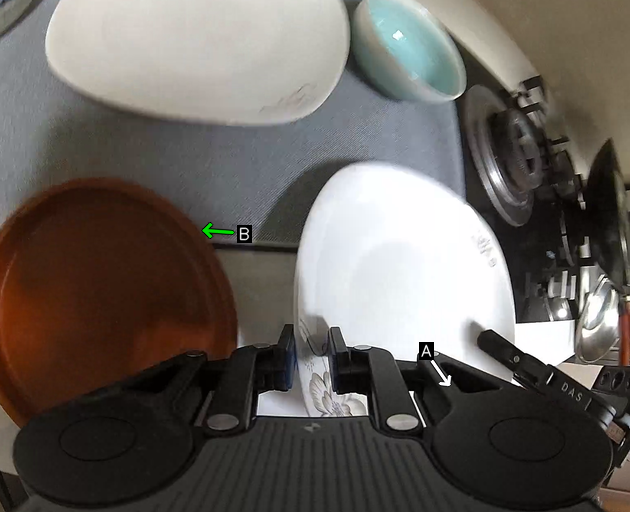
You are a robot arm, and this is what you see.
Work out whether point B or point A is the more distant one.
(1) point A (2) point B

2

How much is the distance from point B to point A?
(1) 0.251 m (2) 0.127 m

2

